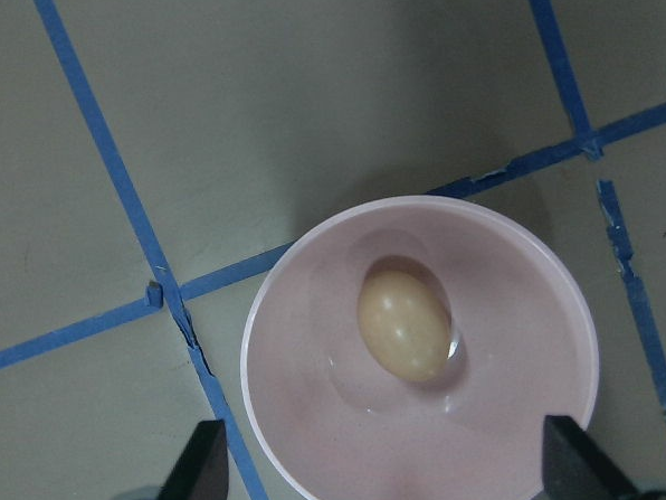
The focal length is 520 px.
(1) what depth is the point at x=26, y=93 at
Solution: ~10.8 inches
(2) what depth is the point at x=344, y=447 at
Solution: ~10.1 inches
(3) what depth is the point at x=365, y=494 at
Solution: ~9.4 inches
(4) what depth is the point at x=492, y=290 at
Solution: ~10.2 inches
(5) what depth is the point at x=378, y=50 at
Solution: ~10.2 inches
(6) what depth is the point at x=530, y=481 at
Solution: ~8.9 inches
